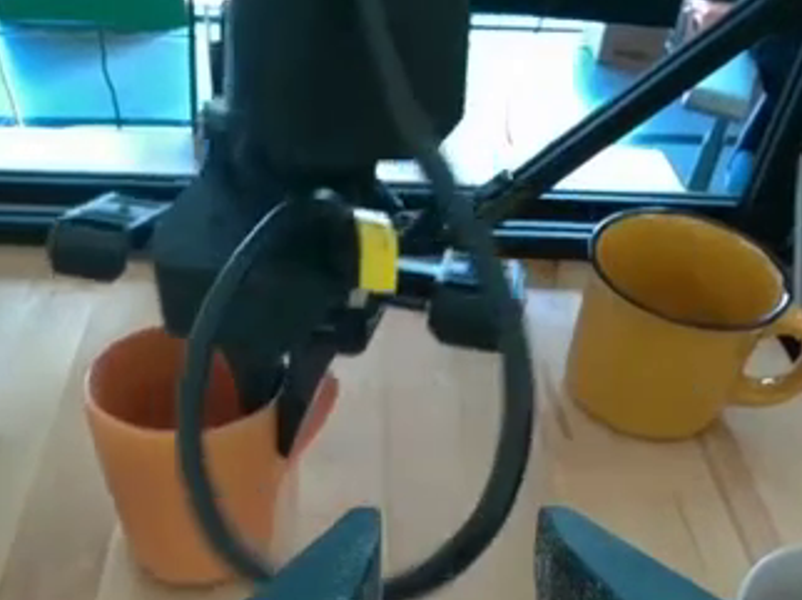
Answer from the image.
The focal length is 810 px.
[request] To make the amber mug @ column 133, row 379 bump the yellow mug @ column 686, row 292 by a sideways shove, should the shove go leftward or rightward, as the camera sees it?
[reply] rightward
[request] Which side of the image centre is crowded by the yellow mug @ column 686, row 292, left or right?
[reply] right
